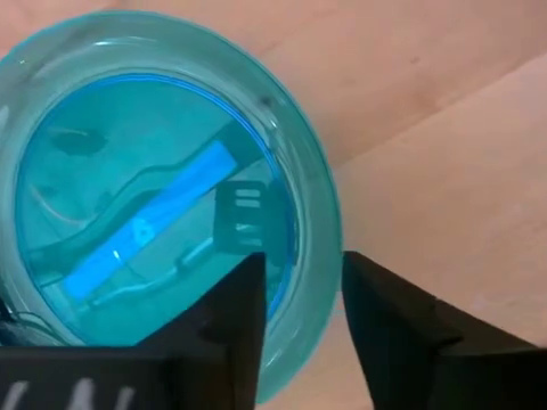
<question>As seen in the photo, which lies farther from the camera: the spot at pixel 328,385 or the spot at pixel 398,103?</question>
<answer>The spot at pixel 328,385</answer>
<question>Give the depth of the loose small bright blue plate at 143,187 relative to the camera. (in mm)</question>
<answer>145 millimetres</answer>
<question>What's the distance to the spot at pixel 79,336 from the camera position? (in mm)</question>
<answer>159 millimetres</answer>
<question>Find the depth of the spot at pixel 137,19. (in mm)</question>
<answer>129 millimetres</answer>
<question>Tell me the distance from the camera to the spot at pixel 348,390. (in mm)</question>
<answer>147 millimetres</answer>
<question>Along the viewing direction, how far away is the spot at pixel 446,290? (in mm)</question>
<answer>134 millimetres</answer>
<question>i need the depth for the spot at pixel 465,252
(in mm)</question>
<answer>131 millimetres</answer>
